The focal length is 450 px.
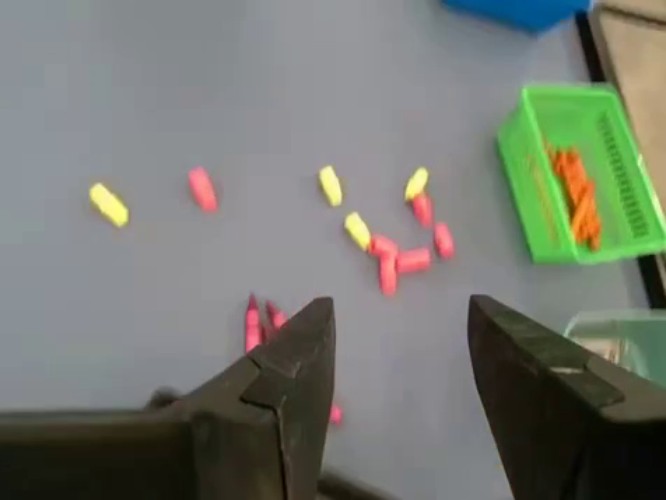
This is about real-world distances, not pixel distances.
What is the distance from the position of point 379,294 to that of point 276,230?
0.089 meters

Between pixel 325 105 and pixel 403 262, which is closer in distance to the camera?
pixel 403 262

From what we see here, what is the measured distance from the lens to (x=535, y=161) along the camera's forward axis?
0.363 metres

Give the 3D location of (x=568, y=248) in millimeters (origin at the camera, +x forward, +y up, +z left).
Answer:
(338, 1, -180)

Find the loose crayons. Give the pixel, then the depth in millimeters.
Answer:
[386, 250], 339 millimeters

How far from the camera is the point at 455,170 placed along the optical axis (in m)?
0.391

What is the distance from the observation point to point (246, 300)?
1.007 feet

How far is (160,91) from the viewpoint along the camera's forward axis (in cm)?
33.0

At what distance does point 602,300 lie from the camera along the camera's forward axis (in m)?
0.401

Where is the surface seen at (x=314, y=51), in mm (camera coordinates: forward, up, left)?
(381, 166, 15)

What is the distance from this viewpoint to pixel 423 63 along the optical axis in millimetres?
415

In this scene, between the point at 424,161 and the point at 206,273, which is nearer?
the point at 206,273

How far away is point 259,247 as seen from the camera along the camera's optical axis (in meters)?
0.320

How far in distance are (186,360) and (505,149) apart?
315 mm

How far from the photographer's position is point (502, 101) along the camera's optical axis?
1.421ft

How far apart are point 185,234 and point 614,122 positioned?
382 mm

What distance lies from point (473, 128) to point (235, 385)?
396mm

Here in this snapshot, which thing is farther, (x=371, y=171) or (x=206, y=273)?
(x=371, y=171)
